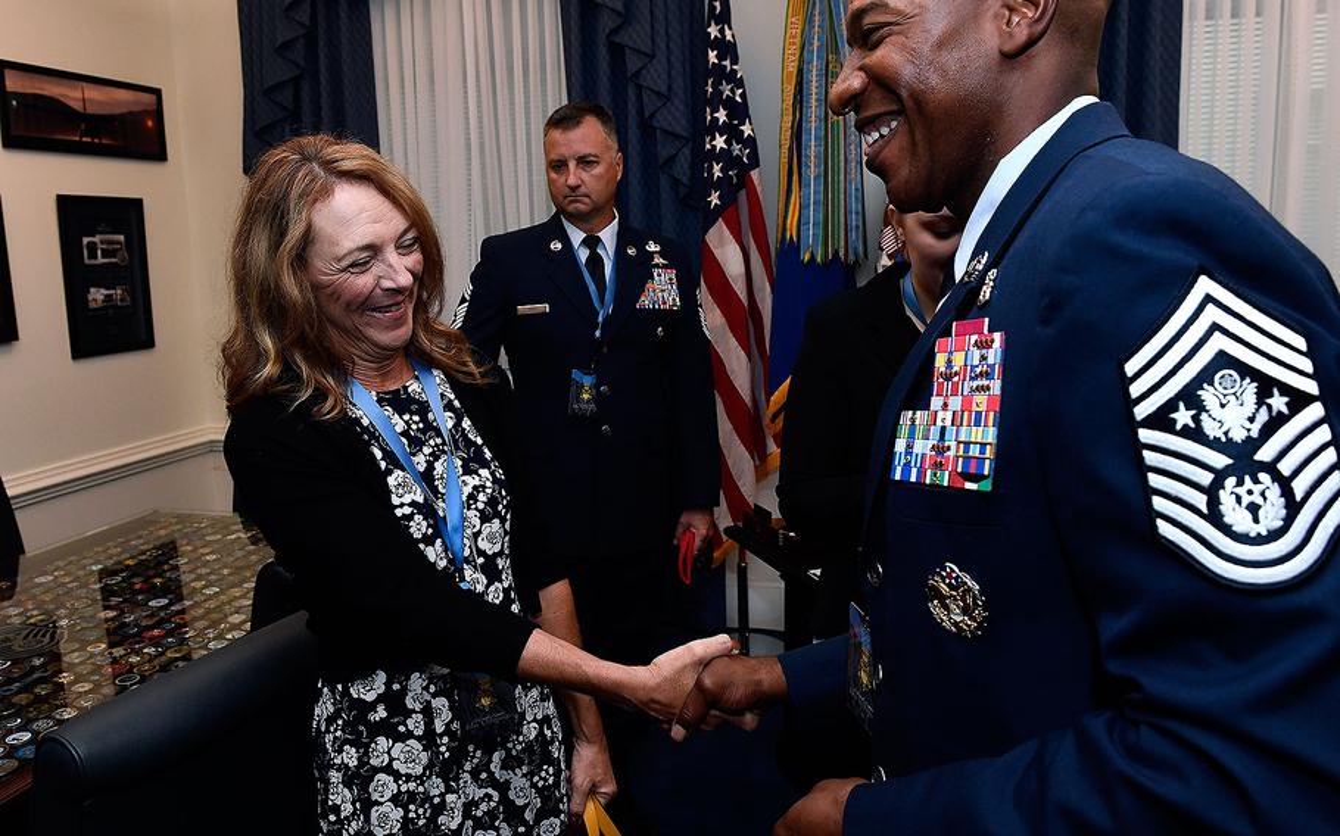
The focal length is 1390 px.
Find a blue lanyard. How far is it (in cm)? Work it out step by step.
Position in the image: (396, 446)
Edges: (352, 378), (467, 587)
Size in pixels = √((467 − 352)² + (587 − 378)²) = 239 px
Actual size ≈ 25.0 cm
Depth = focal length × actual size ÷ size in pixels = 1390 × 25.0 ÷ 239 = 145.4 cm
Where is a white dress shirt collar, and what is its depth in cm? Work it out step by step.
Position in the image: (1009, 180)
Edges: (954, 278), (1080, 96)
Size in pixels = √((1080 − 954)² + (278 − 96)²) = 221 px
Actual size ≈ 16.0 cm
Depth = focal length × actual size ÷ size in pixels = 1390 × 16.0 ÷ 221 = 100.6 cm
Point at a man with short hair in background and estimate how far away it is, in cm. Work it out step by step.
Position in the image: (605, 393)
Edges: (561, 111), (632, 720)
Size in pixels = √((632 − 561)² + (720 − 111)²) = 613 px
Actual size ≈ 119.4 cm
Depth = focal length × actual size ÷ size in pixels = 1390 × 119.4 ÷ 613 = 270.7 cm
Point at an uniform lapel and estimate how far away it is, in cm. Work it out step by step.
Position in the image: (991, 248)
Edges: (862, 536), (1100, 103)
Size in pixels = √((1100 − 862)² + (536 − 103)²) = 494 px
Actual size ≈ 34.6 cm
Depth = focal length × actual size ÷ size in pixels = 1390 × 34.6 ÷ 494 = 97.4 cm
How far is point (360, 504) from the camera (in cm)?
138.3
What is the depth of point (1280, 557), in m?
0.800
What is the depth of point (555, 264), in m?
2.677
